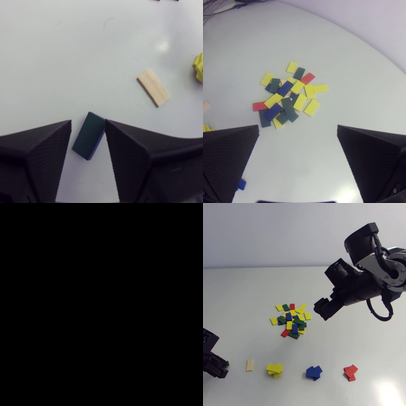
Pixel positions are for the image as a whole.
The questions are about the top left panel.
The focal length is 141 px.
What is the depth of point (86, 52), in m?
0.158
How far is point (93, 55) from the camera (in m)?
0.156
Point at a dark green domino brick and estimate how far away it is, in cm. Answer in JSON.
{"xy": [89, 135], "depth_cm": 12.9}
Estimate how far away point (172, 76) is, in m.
0.144
